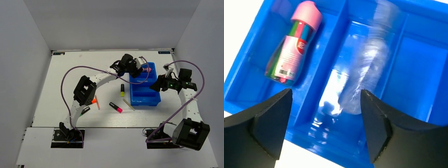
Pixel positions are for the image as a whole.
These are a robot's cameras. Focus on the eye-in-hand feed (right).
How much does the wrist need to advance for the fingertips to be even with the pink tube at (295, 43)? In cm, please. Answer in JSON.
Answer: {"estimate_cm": 9.7}
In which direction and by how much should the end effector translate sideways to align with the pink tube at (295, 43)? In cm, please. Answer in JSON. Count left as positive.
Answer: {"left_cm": 4.6}
